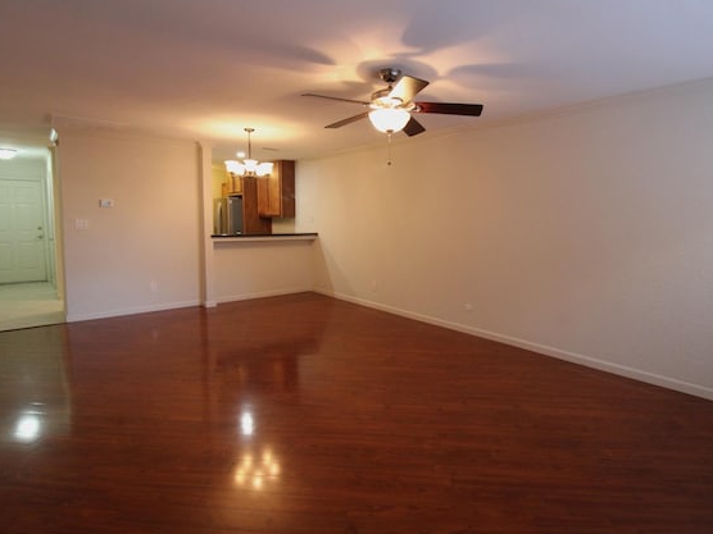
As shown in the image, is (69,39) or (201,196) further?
(201,196)

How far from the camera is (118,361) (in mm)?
3909

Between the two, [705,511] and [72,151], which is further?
[72,151]

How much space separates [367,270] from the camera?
639 cm

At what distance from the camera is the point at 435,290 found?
534cm

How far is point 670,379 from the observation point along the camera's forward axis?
3423 mm

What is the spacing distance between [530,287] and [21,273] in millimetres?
9144

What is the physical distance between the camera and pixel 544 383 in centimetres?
351

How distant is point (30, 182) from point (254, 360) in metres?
7.28

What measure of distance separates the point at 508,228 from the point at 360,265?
2549 mm

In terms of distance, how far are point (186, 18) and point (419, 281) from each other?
13.1ft

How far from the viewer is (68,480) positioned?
2161 millimetres

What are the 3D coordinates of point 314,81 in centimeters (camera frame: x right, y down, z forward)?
(-31, -139, 322)

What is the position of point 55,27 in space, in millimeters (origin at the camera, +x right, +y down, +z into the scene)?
(-1649, -1314, 2363)

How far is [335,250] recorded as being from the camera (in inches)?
275

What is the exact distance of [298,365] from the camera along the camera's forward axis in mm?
3873

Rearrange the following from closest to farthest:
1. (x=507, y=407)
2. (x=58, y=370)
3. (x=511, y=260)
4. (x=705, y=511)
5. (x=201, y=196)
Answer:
(x=705, y=511), (x=507, y=407), (x=58, y=370), (x=511, y=260), (x=201, y=196)

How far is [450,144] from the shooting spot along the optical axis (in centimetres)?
500

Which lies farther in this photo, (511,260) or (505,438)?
(511,260)

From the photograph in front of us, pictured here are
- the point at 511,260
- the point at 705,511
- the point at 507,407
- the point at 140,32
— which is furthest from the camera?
the point at 511,260

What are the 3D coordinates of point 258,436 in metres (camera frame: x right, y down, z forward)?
(-0.60, 1.04, 2.62)

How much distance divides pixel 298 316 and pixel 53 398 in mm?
2986

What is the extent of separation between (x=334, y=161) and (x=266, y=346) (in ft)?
11.6
